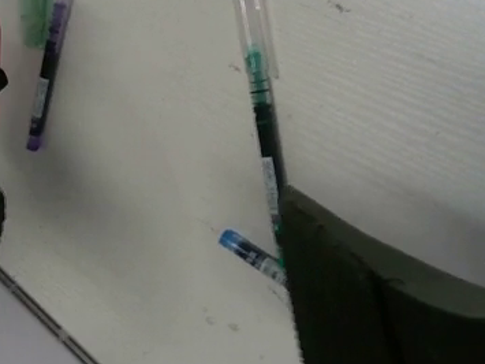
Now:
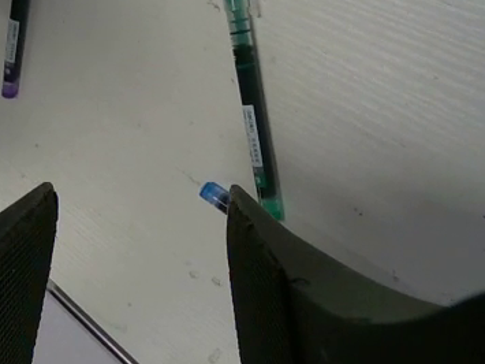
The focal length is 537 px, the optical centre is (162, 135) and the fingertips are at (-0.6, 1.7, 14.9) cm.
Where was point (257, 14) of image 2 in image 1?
[275, 76]
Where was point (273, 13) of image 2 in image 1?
[290, 74]
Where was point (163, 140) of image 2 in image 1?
[184, 191]
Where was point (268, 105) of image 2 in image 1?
[284, 158]
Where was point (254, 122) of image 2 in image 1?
[273, 172]
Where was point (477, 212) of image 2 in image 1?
[480, 255]
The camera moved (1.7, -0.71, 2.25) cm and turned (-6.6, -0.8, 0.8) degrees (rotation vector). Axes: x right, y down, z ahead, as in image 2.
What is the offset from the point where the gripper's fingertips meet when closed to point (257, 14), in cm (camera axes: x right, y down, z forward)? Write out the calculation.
Same point in image 1: (275, 76)
Lens distortion: small
Corrected for the turn = (275, 76) rotated by (6.6, 0.8, -0.8) degrees = (284, 10)
Shift in x = 284 - 257 = 27 px
Pixels from centre = 284 - 162 = 122 px
Depth = (focal length · move right - pixels from centre · move ahead) / shift = (537 · 1.7 - 122 · 2.25) / 27 = (912.9 - 274.5) / 27 = 638.4 / 27 = 23.6 cm
Right of the camera = (x - centre x) · depth / focal length = (257 - 162) · 23.6 / 537 = 4.2 cm
Down from the camera = (y - centre y) · depth / focal length = (14 - 135) · 23.6 / 537 = -5.3 cm
Offset = (right, down, depth) - fingertips = (4.2, -5.3, 23.6) - (-0.6, 1.7, 14.9) = (4.8, -7.0, 8.7) cm
Between the fingers? no
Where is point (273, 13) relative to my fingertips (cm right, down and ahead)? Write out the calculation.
Same point in image 1: (290, 74)
Lens distortion: small
Corrected for the turn = (290, 74) rotated by (6.6, 0.8, -0.8) degrees = (299, 8)
Shift in x = 299 - 273 = 26 px
Pixels from centre = 299 - 162 = 137 px
Depth = (focal length · move right - pixels from centre · move ahead) / shift = (537 · 1.7 - 137 · 2.25) / 26 = (912.9 - 308.25) / 26 = 604.65 / 26 = 23.3 cm
Right of the camera = (x - centre x) · depth / focal length = (273 - 162) · 23.3 / 537 = 4.8 cm
Down from the camera = (y - centre y) · depth / focal length = (13 - 135) · 23.3 / 537 = -5.3 cm
Offset = (right, down, depth) - fingertips = (4.8, -5.3, 23.3) - (-0.6, 1.7, 14.9) = (5.4, -7.0, 8.4) cm
Between the fingers? no
